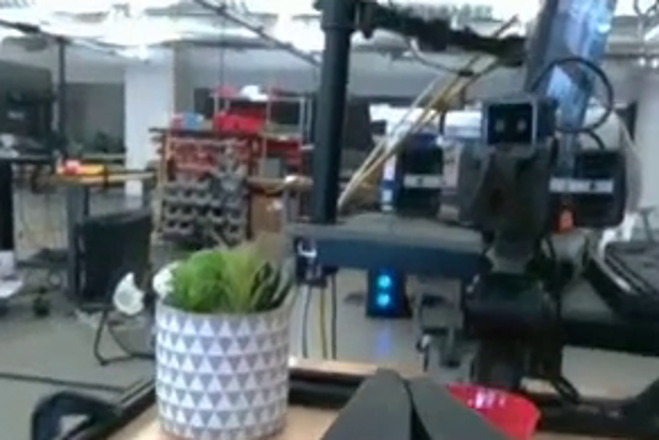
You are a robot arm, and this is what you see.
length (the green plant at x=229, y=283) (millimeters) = 101
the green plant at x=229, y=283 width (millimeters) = 57
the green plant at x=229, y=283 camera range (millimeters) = 645
